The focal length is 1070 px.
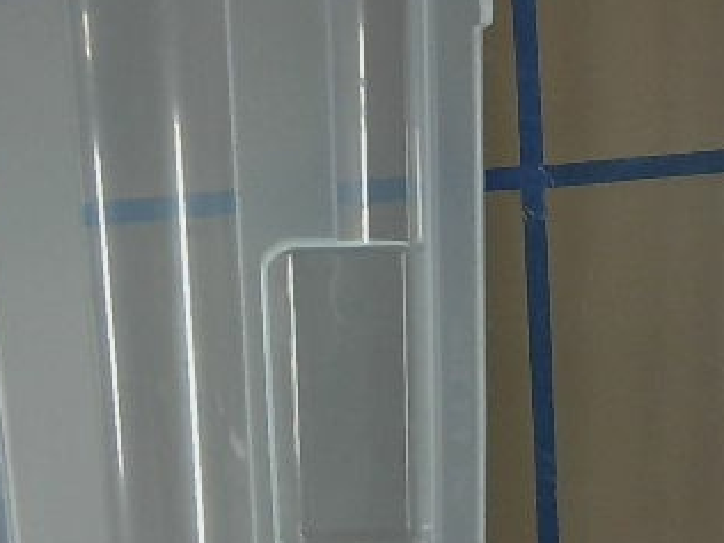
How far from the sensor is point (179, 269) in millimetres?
458

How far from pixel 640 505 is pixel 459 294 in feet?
0.873

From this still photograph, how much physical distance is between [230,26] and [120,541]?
0.235 metres

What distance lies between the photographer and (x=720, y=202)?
458 millimetres

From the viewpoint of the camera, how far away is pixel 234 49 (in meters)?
0.435

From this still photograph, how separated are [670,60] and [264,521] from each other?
0.271 meters

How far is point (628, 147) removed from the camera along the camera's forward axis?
451 mm

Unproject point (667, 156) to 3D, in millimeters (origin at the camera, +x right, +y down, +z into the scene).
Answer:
(132, -49, 452)

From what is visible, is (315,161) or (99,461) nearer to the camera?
(315,161)

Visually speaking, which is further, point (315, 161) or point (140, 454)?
point (140, 454)

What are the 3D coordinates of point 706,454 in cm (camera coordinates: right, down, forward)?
(15.9, 8.5, 49.0)

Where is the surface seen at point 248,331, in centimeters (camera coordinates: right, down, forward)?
(-4.9, 2.6, 46.7)

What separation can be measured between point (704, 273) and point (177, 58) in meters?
0.245

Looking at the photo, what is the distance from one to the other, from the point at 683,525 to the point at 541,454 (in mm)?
78

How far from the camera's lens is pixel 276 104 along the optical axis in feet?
1.447

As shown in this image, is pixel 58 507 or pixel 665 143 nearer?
pixel 665 143

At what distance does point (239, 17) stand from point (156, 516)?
22.4cm

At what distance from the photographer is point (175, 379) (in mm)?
471

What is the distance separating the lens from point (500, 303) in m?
0.467

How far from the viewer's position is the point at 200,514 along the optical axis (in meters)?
0.488

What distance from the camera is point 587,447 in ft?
1.596
